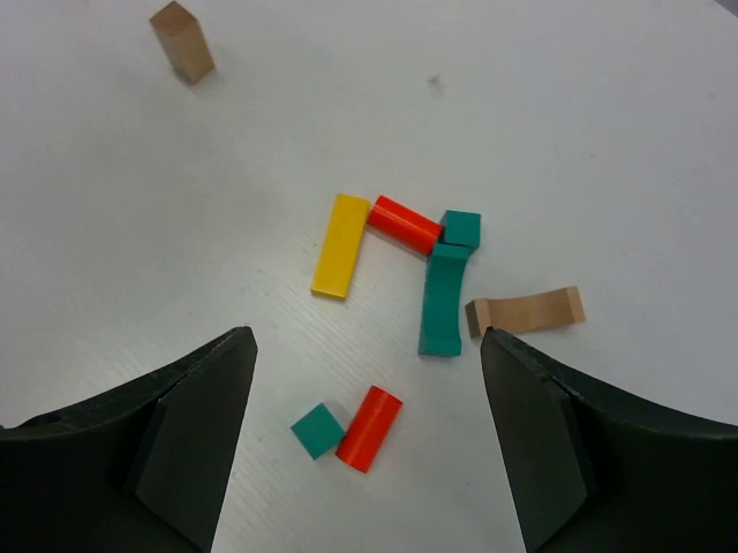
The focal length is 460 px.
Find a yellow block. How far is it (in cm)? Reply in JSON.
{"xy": [331, 281], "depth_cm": 31.3}
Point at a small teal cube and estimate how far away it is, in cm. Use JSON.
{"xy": [318, 431], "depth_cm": 27.7}
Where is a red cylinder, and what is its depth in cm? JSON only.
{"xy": [360, 446], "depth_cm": 27.8}
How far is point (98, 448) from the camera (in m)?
0.065
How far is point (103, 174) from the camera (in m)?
0.336
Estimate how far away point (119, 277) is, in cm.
31.8
